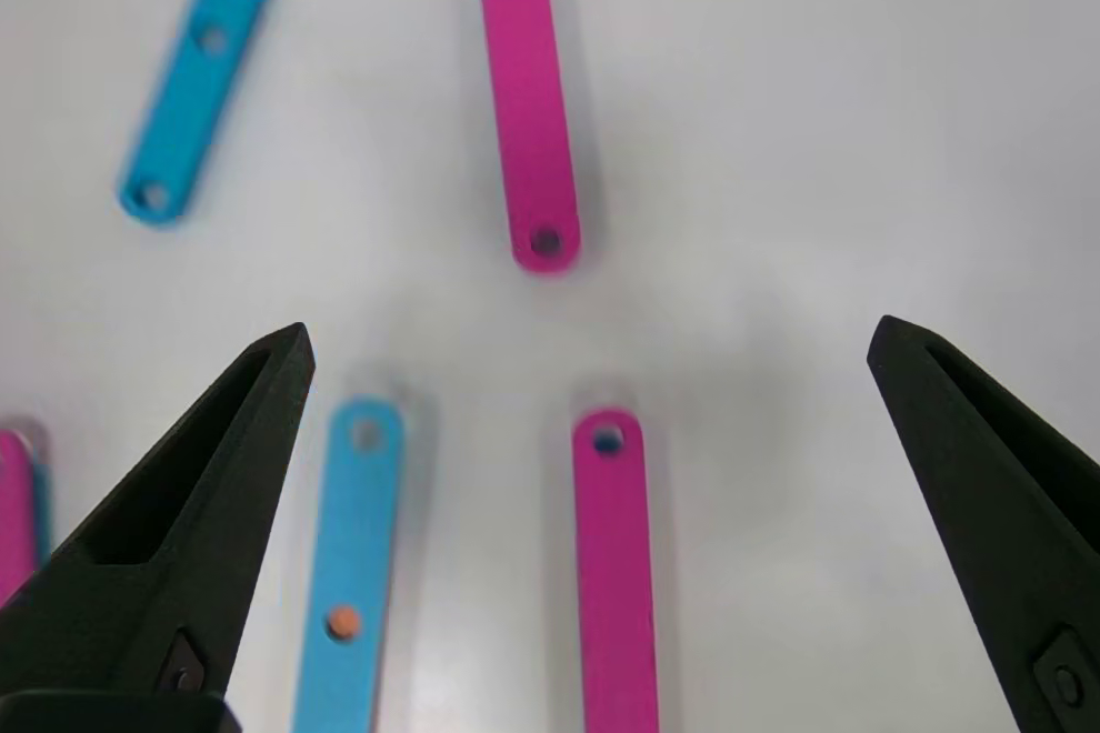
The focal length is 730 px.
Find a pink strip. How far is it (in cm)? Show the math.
Pixel: (612, 495)
Edge pixels: (579, 584), (651, 581)
Size in the image = √((651 − 579)² + (584 − 581)²) = 72 px
Actual size ≈ 2.0 cm
Distance = focal length × actual size ÷ size in the image = 730 × 2.0 ÷ 72 = 20.3 cm
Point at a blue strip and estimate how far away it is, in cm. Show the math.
Pixel: (336, 698)
Edge pixels: (312, 573), (388, 583)
Size in the image = √((388 − 312)² + (583 − 573)²) = 77 px
Actual size ≈ 2.0 cm
Distance = focal length × actual size ÷ size in the image = 730 × 2.0 ÷ 77 = 19.0 cm
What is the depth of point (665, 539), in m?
0.21
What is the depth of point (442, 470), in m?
0.21
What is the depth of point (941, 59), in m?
0.23
